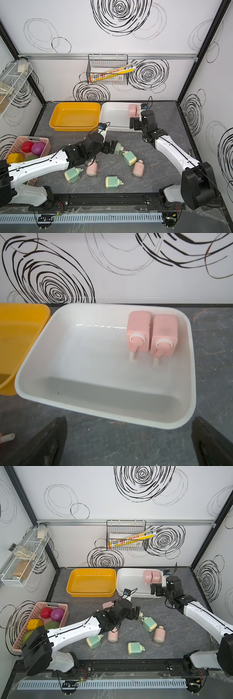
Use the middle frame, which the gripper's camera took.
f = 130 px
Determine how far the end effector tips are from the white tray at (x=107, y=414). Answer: The fingertips are 13.3 centimeters from the white tray at (x=107, y=414).
